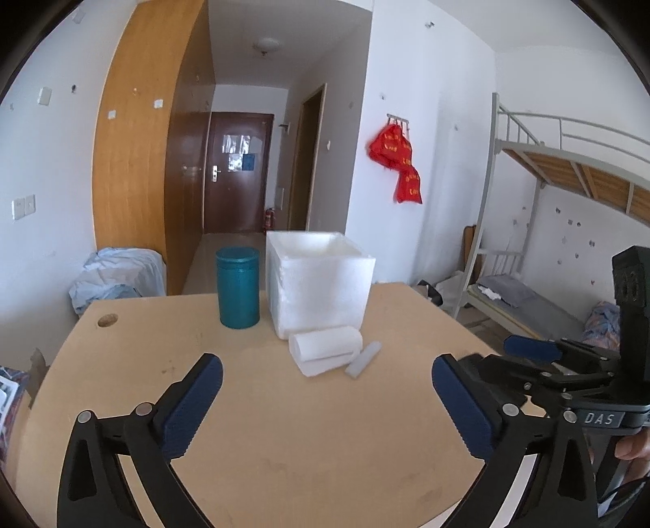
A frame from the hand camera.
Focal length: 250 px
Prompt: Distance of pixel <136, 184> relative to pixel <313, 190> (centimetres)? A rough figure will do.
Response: roughly 160 cm

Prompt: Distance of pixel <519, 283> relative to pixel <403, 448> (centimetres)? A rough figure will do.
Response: roughly 197 cm

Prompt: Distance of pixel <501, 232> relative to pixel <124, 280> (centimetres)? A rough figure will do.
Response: roughly 304 cm

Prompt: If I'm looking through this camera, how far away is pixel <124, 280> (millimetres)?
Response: roughly 1004 mm

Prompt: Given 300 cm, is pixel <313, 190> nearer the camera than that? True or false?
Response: true

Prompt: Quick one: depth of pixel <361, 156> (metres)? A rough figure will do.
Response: roughly 1.56 m

